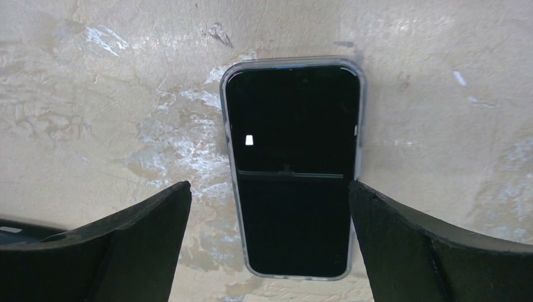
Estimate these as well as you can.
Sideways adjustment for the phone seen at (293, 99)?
Right: 0.014 metres.
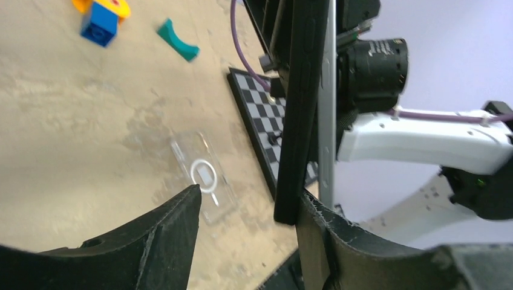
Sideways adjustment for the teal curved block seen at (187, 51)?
Left: 0.126 metres.
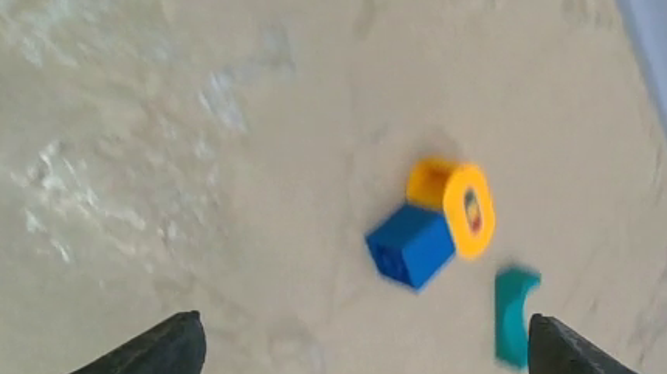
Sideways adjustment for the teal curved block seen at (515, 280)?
Right: 0.093 metres.
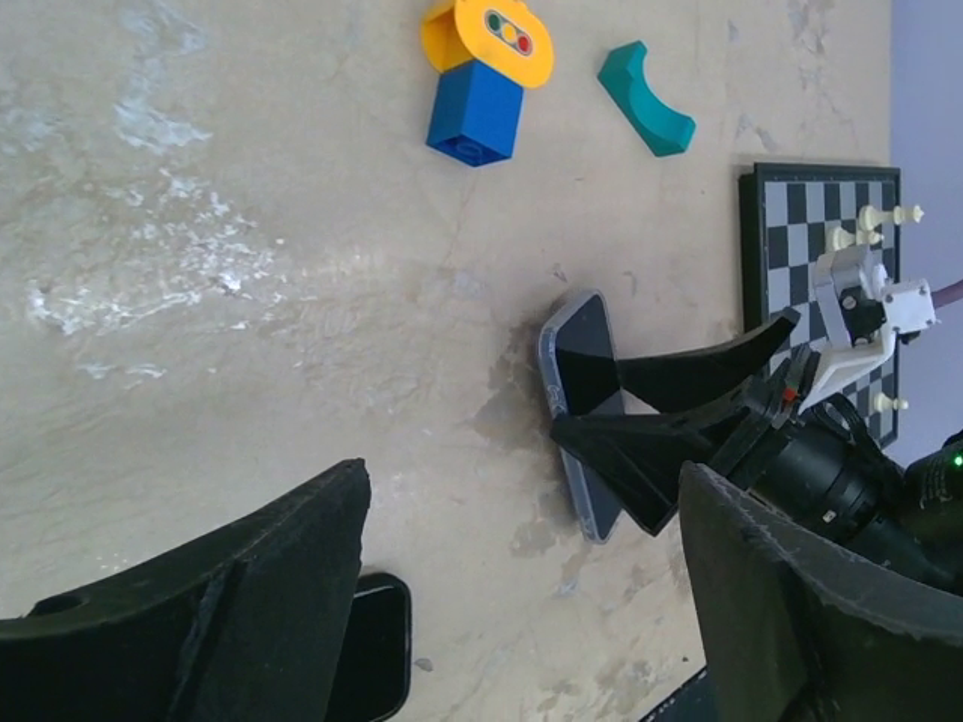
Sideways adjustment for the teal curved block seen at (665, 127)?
Right: 0.082 metres.
